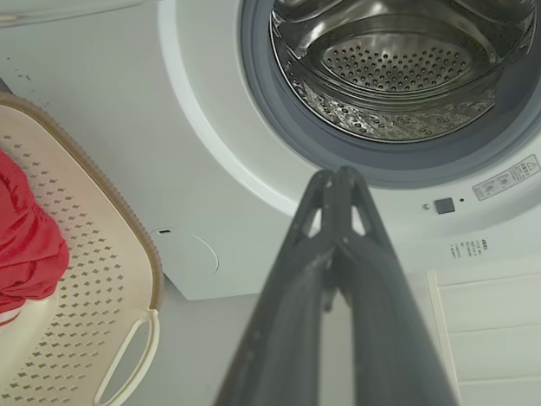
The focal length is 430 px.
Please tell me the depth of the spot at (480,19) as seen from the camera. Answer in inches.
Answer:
27.3 inches
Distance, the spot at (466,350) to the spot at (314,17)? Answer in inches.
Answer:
67.9 inches
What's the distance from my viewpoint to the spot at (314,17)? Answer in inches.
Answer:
30.9 inches
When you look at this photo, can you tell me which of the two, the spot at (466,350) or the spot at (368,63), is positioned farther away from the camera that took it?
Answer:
the spot at (466,350)
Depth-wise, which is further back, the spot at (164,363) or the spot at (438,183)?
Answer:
the spot at (164,363)
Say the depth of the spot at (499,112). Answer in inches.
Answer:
17.3 inches
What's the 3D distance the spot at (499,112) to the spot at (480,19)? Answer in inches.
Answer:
14.4 inches
